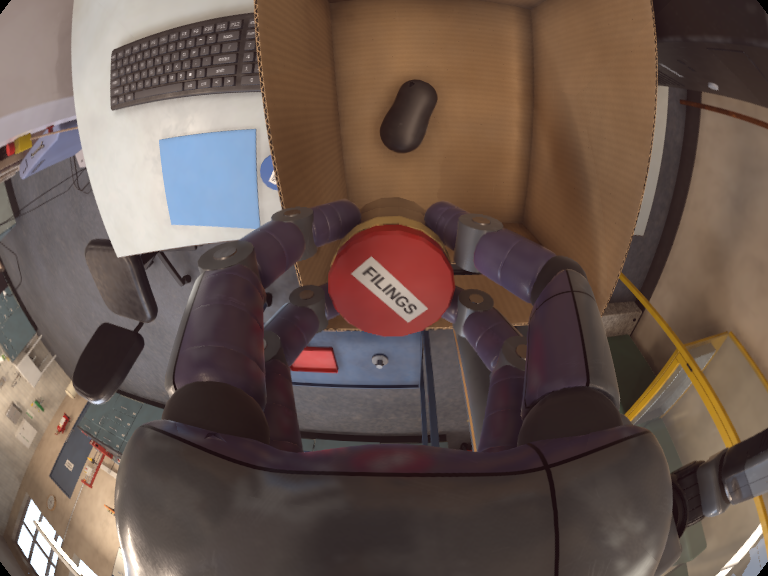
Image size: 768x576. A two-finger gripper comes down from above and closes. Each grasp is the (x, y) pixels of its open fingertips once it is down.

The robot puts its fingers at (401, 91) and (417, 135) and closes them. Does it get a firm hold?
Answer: No

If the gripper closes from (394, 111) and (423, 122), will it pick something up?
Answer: No

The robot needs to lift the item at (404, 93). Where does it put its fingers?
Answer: [[383, 105], [434, 129]]

